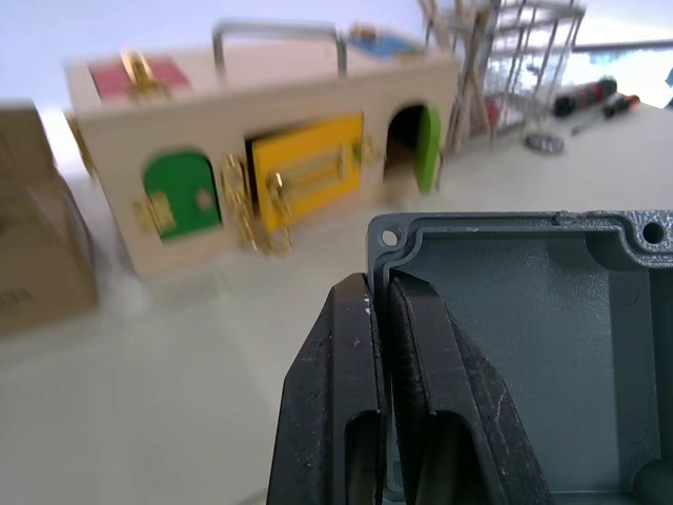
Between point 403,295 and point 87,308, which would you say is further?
point 87,308

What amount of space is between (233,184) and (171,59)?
115 millimetres

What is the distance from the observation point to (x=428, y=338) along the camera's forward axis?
68 mm

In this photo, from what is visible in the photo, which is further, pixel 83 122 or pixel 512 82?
pixel 512 82

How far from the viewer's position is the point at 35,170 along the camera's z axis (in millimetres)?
291

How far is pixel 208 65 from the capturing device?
310mm

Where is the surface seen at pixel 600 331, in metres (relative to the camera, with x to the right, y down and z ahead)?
(0.071, 0.022, 0.109)

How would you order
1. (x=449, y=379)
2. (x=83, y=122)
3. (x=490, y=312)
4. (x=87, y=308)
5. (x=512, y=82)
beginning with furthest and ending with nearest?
(x=512, y=82) → (x=87, y=308) → (x=83, y=122) → (x=490, y=312) → (x=449, y=379)

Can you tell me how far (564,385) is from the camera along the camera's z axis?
0.356 feet

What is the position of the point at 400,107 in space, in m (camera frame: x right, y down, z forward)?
(0.054, -0.120, 0.346)

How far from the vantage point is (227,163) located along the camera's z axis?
0.293 metres

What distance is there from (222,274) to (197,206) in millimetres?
57

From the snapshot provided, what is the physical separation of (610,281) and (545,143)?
45.3 cm

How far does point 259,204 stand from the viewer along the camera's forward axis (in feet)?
1.017

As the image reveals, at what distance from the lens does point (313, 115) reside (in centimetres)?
30.9

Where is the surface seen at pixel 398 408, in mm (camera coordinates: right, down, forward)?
(10, 27, 69)

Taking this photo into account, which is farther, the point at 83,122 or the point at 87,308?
the point at 87,308

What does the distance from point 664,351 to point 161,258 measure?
11.68 inches

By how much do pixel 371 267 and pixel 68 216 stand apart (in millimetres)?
275

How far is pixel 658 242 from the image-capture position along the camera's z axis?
0.310 ft

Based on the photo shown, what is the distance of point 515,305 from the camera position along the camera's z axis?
0.108m

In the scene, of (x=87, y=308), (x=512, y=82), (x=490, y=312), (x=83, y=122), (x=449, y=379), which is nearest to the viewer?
(x=449, y=379)

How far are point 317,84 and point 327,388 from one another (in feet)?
0.899
